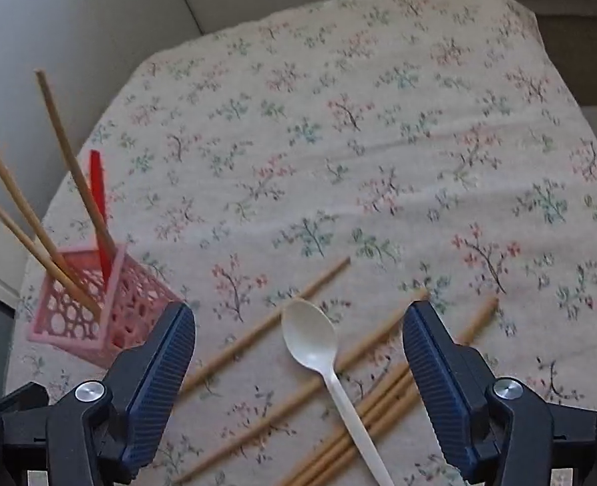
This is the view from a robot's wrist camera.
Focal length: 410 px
**Question:** Of the surface at (193, 482) and the surface at (311, 225), is the latter farther from the camera?
[A] No
[B] Yes
**Answer:** [B]

**Question:** For the surface at (187, 175) and the surface at (555, 203), which is farther from the camera?
[A] the surface at (555, 203)
[B] the surface at (187, 175)
**Answer:** [B]

**Question:** What distance separates the surface at (211, 386) from the camera?
[A] 30 centimetres
[B] 53 centimetres
**Answer:** [A]

**Question:** What's the distance to the surface at (315, 114) from the camera position?
[A] 149 centimetres
[B] 80 centimetres
[C] 277 centimetres
[D] 43 centimetres
**Answer:** [D]

**Question:** What distance separates the surface at (38, 24) from the camera?
[A] 88 centimetres
[B] 52 centimetres
**Answer:** [B]

**Question:** Between the surface at (211, 386) and the surface at (38, 24), how far is it?
[A] 36 centimetres
[B] 20 centimetres
[C] 65 centimetres
**Answer:** [C]

**Question:** Give an estimate of the distance between the surface at (311, 225) and the surface at (315, 114).
[A] 22 centimetres
[B] 15 centimetres
**Answer:** [B]

